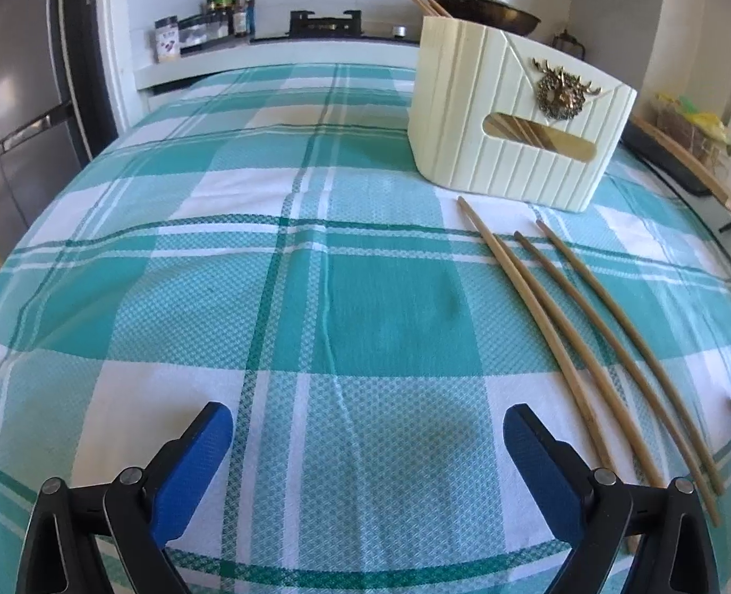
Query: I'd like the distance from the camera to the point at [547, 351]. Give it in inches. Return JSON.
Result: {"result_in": 5.5}
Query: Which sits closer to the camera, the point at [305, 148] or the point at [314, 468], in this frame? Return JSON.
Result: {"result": "point at [314, 468]"}
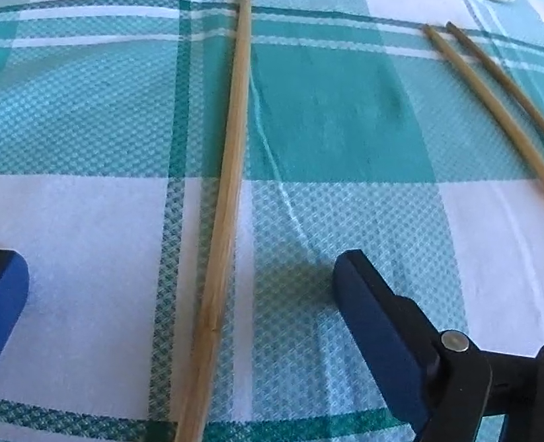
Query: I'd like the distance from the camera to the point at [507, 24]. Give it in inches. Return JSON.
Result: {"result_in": 8.5}
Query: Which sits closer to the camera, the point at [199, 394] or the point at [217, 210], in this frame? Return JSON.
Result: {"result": "point at [199, 394]"}
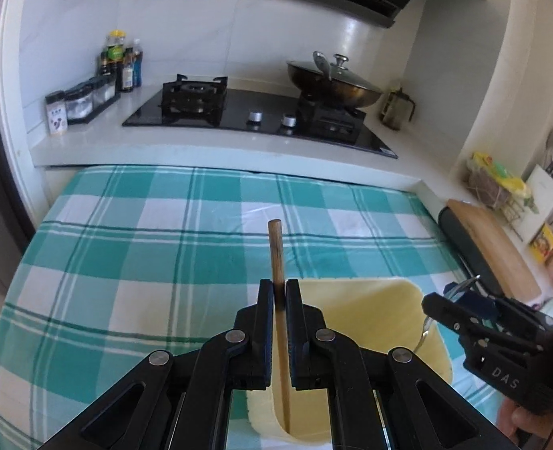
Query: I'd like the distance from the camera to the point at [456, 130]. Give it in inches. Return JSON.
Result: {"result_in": 25.6}
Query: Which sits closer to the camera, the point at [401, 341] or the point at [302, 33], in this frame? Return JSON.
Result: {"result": "point at [401, 341]"}
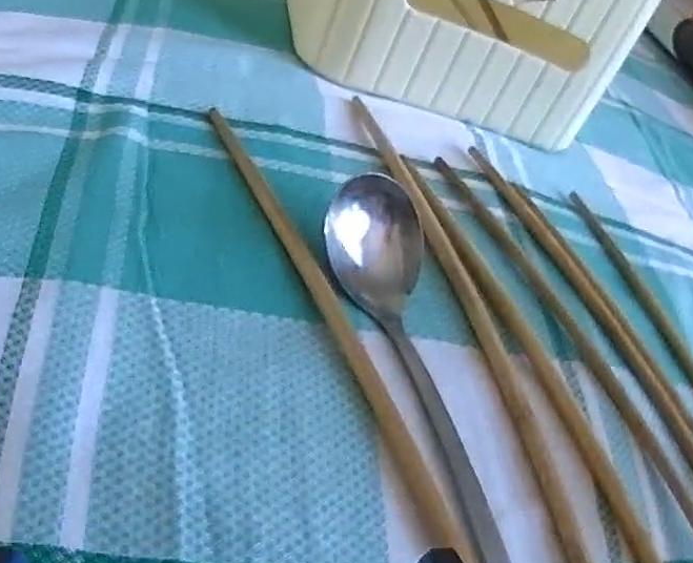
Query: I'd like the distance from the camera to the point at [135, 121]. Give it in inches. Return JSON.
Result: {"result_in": 8.9}
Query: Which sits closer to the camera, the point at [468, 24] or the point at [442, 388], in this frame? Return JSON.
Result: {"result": "point at [442, 388]"}
